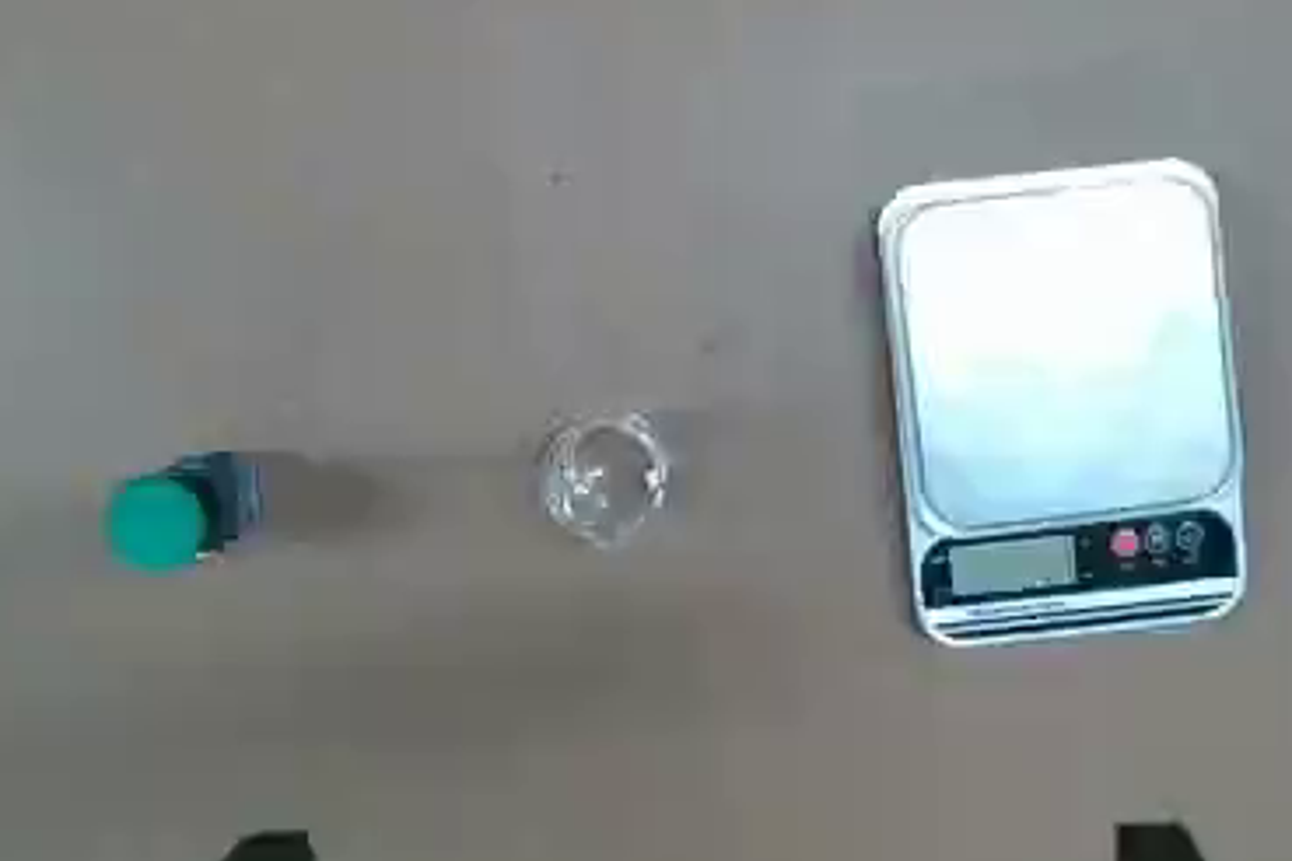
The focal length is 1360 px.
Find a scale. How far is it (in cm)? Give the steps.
Location: (1052, 299)
Opposite edges: (1043, 172), (1088, 632)
Apparent span = √((1088 − 1043)² + (632 − 172)²) = 462 px
True span ≈ 20.2 cm
Depth = focal length × true span ÷ apparent span = 1360 × 20.2 ÷ 462 = 59.5 cm
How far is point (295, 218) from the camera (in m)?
0.595
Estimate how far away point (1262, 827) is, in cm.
62.3
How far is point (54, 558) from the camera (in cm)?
60.3
